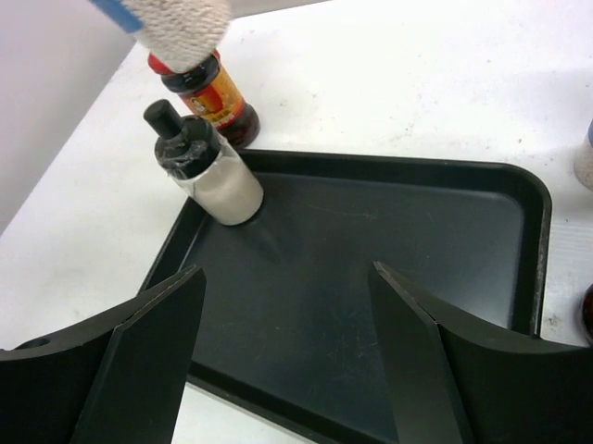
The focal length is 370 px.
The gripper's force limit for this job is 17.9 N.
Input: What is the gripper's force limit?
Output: The gripper's force limit is 17.9 N.
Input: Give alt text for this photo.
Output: A gripper reaches over a dark tray on a white table, with a few containers around it.
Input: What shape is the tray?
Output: Rectangular with rounded corners
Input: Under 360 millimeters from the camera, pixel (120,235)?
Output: no
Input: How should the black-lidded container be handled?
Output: Grip it gently around its body and keep it upright so it doesn't tip or spill.
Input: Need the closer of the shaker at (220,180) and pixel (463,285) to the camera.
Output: pixel (463,285)
